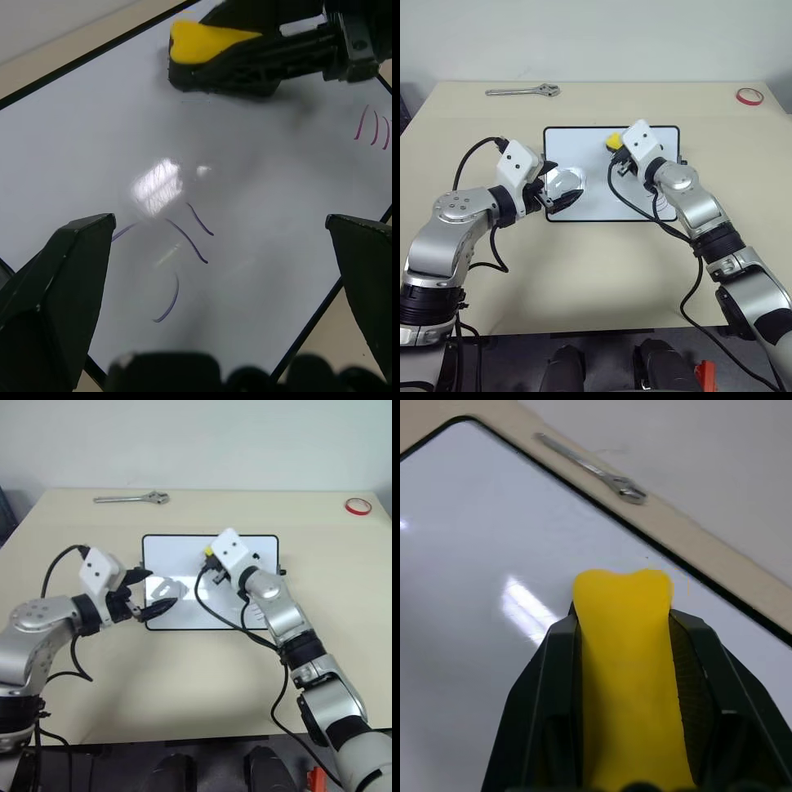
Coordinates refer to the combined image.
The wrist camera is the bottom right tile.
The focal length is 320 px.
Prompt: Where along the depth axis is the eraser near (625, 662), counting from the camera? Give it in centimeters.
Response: approximately 9.0 cm

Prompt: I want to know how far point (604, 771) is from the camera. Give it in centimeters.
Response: approximately 7.8 cm

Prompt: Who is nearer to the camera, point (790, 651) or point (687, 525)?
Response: point (790, 651)

